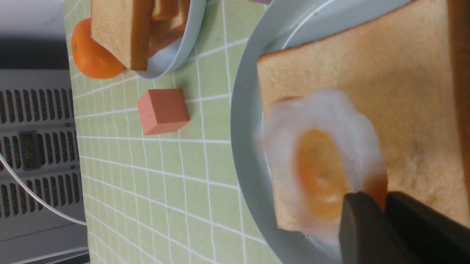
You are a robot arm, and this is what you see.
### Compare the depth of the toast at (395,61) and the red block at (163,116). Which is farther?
red block

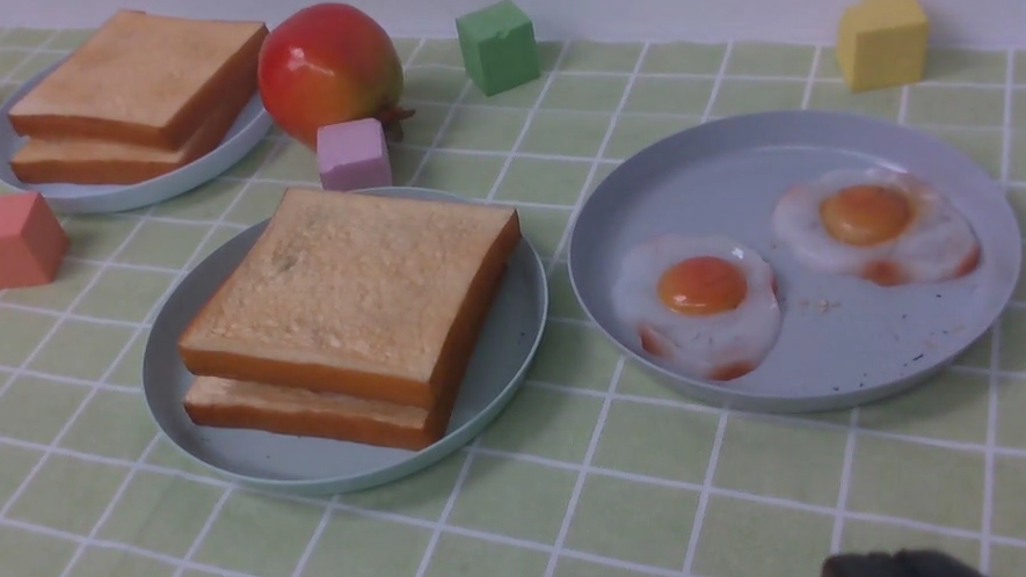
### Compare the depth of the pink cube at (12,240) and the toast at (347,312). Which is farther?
pink cube

